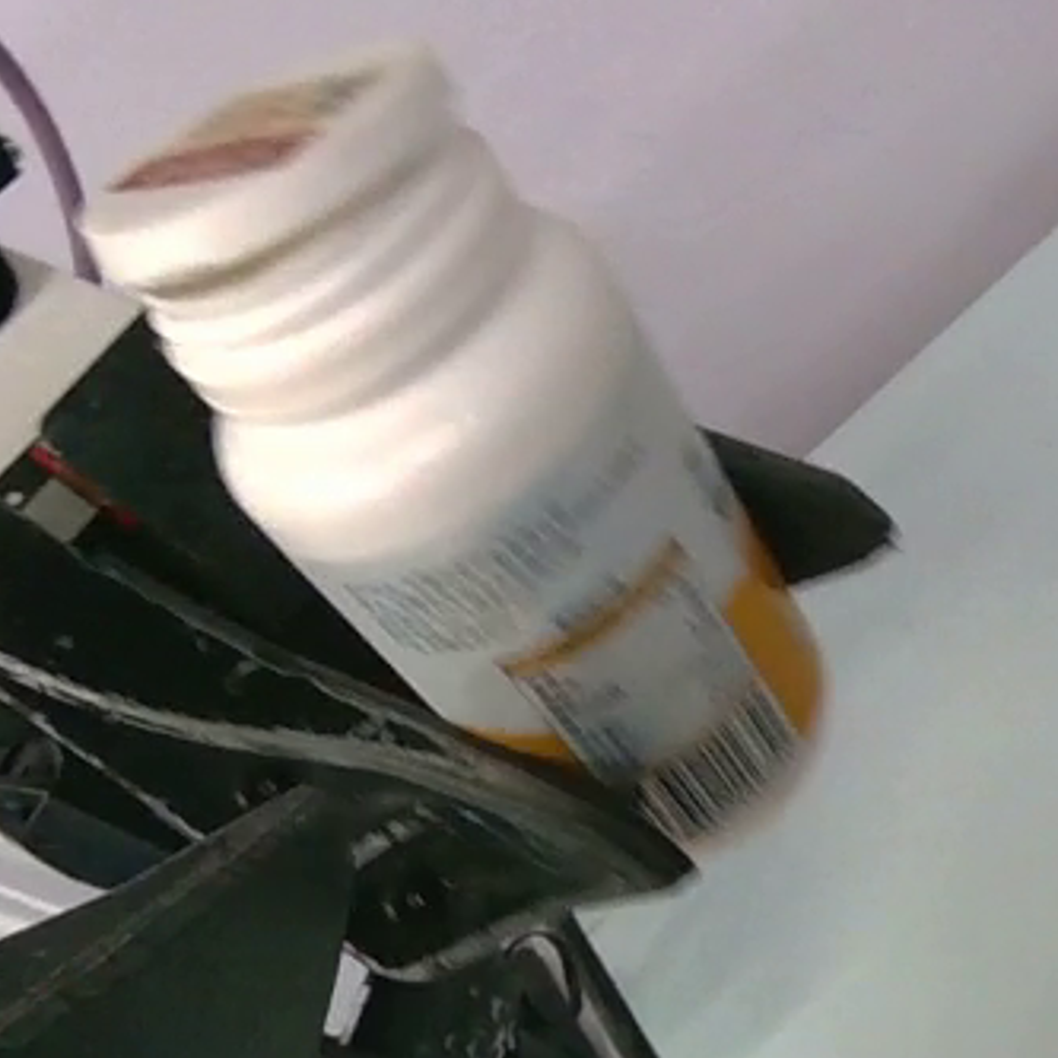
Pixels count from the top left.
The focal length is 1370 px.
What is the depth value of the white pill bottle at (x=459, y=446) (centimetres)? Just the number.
13.6
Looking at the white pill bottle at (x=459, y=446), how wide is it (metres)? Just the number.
0.045
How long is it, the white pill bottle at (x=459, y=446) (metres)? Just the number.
0.100
